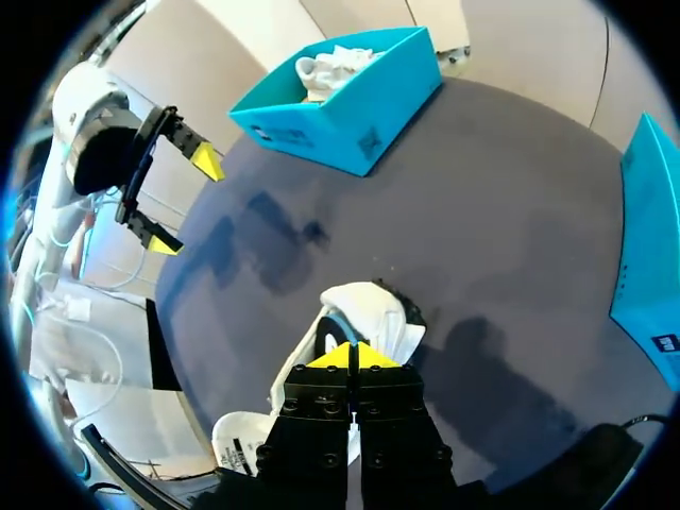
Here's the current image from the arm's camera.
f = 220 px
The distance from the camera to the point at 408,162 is 30.4 cm.
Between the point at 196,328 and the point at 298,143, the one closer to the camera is the point at 298,143.
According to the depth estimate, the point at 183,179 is 126.3 cm from the camera.
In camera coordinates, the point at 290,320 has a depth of 30.3 cm.
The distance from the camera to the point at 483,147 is 26.1 cm.
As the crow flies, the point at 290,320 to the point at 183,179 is 171.7 cm.
